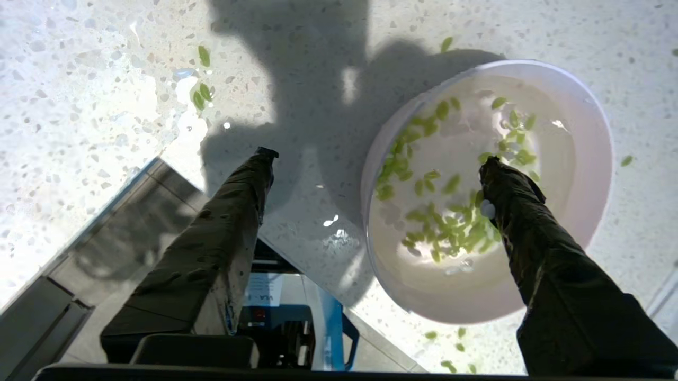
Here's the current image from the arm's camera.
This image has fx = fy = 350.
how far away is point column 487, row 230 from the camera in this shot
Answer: 190 mm
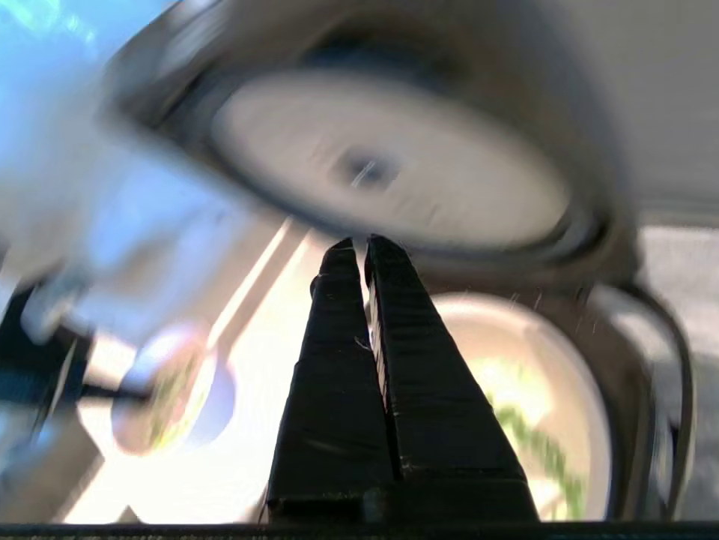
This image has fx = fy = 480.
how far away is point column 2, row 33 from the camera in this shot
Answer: 526 mm
